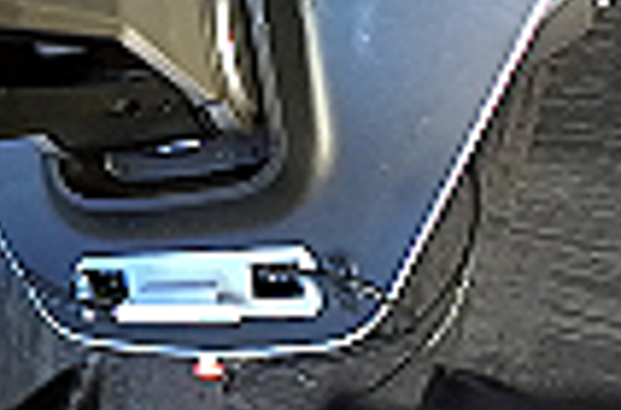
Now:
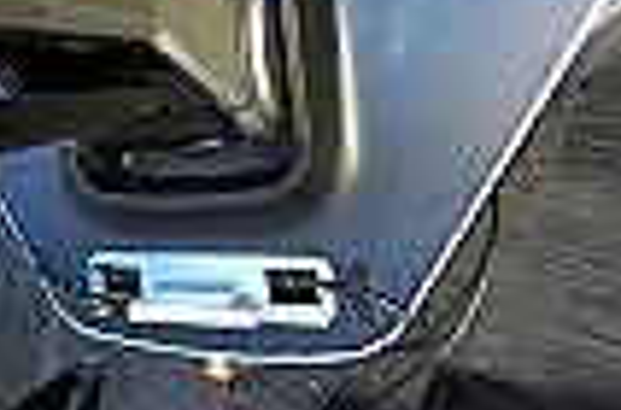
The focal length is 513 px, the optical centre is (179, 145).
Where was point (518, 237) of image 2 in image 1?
[498, 222]
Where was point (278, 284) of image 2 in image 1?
[261, 277]
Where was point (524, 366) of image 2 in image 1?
[512, 349]
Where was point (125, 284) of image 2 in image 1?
[113, 289]
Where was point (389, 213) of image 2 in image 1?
[364, 200]
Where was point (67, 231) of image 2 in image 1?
[53, 239]
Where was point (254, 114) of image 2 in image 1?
[225, 106]
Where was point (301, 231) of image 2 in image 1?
[281, 223]
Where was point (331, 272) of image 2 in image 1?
[311, 261]
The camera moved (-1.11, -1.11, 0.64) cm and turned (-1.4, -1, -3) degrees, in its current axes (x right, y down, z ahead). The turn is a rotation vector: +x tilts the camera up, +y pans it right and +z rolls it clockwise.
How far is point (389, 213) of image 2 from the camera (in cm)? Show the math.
Match in image 1: (364, 200)
Lens distortion: small
Without the rotation = (364, 200) rotated by (1.4, 1, 3) degrees = (371, 198)
Parallax in x = 371 - 389 = -18 px
Pixels from centre = 371 - 179 = 192 px
Depth = (focal length * move right - pixels from centre * move ahead) / parallax = (513 * (-1.11) - 192 * 0.64) / (-18) = (-569.43 - 122.88) / (-18) = -692.31 / (-18) = 38.5 cm
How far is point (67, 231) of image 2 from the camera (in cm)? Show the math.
Match in image 1: (53, 239)
Lens distortion: small
Without the rotation = (53, 239) rotated by (1.4, 1, 3) degrees = (59, 219)
Parallax in y = 219 - 231 = -12 px
Pixels from centre = 219 - 145 = 74 px
Depth = (focal length * move down - pixels from centre * move ahead) / parallax = (513 * (-1.11) - 74 * 0.64) / (-12) = (-569.43 - 47.36) / (-12) = -616.79 / (-12) = 51.4 cm
